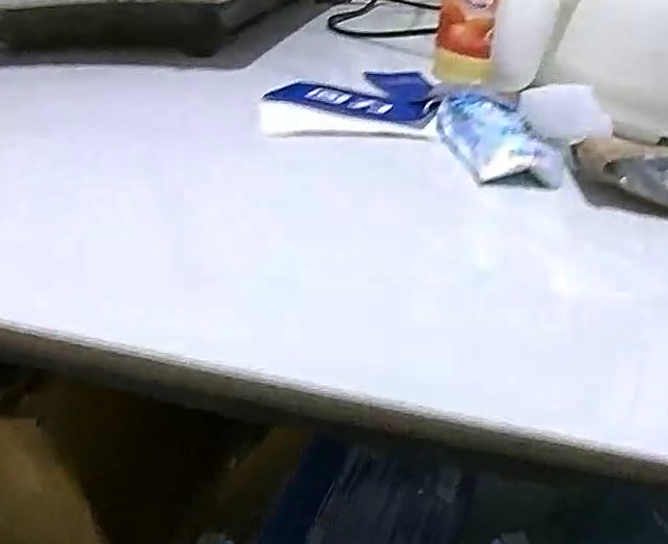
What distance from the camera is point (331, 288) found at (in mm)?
233

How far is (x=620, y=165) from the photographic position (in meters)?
0.300

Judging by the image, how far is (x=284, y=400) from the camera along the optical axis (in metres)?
0.194

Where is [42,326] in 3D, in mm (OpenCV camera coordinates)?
(-102, 16, 208)

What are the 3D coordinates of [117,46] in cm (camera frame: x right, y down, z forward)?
(-17.8, -19.3, 49.1)

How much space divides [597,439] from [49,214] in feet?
0.790

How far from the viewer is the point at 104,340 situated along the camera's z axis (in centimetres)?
20.3

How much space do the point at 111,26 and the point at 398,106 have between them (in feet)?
0.778

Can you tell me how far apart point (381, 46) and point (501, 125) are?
234mm

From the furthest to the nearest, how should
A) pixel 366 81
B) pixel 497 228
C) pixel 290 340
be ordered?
pixel 366 81 > pixel 497 228 > pixel 290 340

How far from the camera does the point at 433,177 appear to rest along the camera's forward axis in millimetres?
315

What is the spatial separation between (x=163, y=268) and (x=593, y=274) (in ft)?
0.574

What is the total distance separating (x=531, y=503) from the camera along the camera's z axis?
0.729m

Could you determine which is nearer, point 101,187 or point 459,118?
point 101,187

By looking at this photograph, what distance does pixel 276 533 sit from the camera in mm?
442

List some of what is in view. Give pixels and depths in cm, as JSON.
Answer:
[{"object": "tabletop", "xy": [159, 218], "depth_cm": 26.8}]

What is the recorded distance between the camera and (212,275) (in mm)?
236

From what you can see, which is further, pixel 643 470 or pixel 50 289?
pixel 50 289
